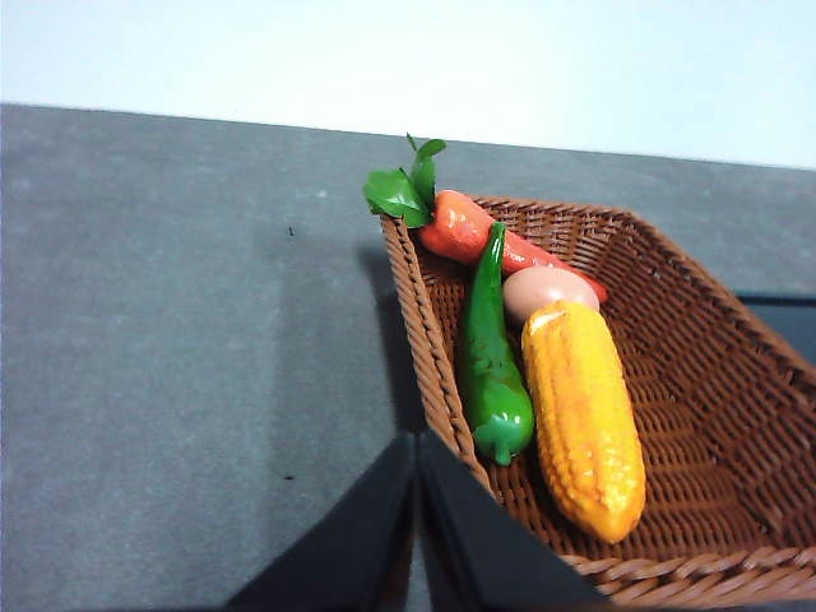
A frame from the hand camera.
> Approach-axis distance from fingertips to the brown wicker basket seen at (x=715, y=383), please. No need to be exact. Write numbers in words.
Eighteen centimetres
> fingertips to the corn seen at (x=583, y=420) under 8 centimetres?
Nope
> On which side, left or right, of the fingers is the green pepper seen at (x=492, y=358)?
Right
